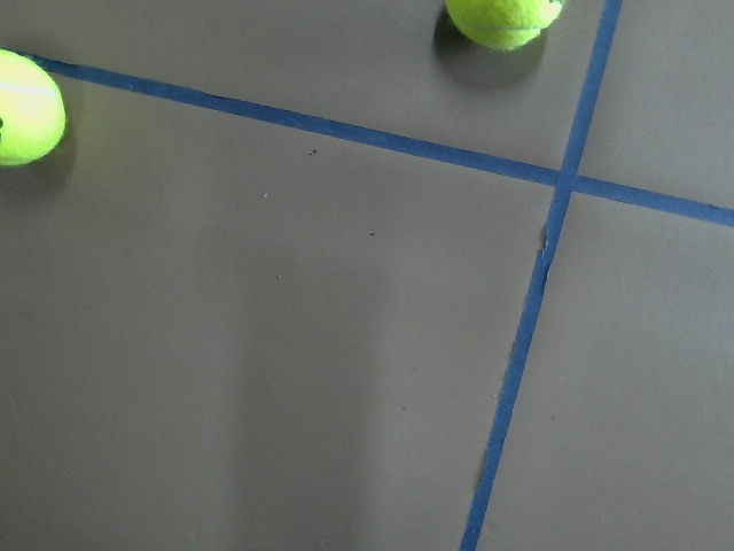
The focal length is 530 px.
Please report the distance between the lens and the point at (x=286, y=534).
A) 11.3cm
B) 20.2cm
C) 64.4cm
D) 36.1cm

D

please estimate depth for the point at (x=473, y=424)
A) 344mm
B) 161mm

A

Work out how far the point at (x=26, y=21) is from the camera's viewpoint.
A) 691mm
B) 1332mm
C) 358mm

C

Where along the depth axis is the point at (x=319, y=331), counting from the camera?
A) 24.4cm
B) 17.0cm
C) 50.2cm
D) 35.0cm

D

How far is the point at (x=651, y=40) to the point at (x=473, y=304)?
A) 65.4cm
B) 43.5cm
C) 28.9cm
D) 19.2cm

D

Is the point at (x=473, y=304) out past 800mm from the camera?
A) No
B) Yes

A

